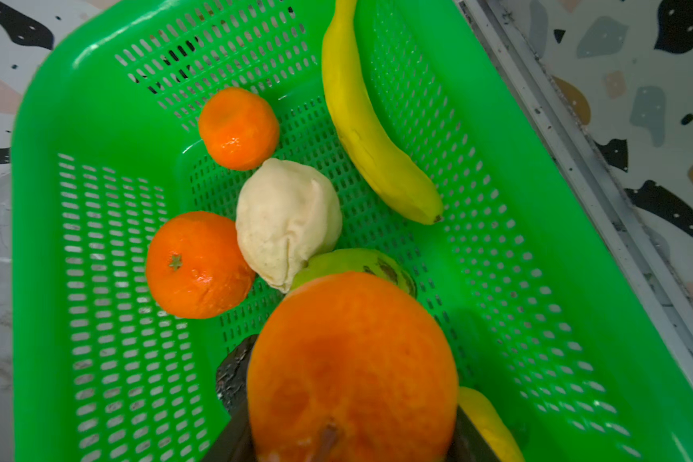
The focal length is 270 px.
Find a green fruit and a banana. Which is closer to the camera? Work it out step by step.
Green fruit: pixel (366, 261), depth ≈ 14.2 cm
Banana: pixel (388, 169), depth ≈ 18.5 cm
Depths: 14.2 < 18.5
Closer to the camera: green fruit
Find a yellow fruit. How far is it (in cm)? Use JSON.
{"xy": [476, 405], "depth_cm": 13.6}
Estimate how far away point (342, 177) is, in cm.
22.4
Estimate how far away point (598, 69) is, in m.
0.21
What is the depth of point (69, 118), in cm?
18.5
